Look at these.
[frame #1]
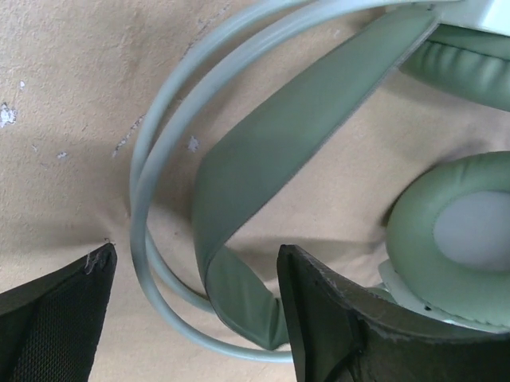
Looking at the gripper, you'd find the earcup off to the right in this shot.
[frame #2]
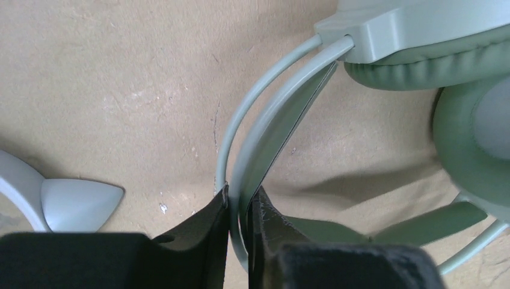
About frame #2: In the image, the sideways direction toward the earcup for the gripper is right.
